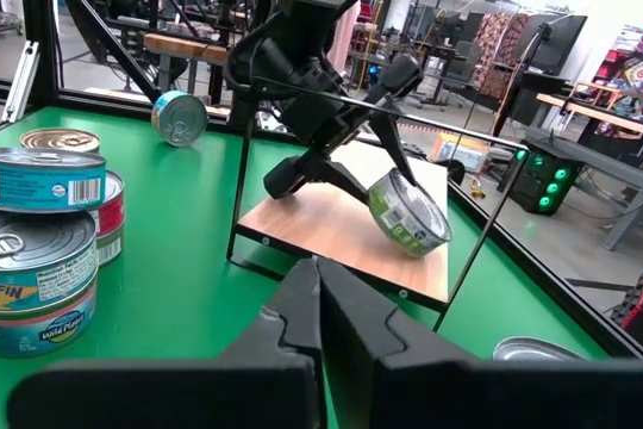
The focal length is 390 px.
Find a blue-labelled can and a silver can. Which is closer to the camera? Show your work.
Blue-labelled can: at (180, 113), depth ≈ 61.7 cm
Silver can: at (68, 138), depth ≈ 47.5 cm
Comparison: 47.5 < 61.7
Closer: silver can
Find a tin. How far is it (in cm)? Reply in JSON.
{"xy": [20, 256], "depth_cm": 22.5}
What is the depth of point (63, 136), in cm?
47.9
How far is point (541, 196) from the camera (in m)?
3.258
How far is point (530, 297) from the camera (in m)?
0.425
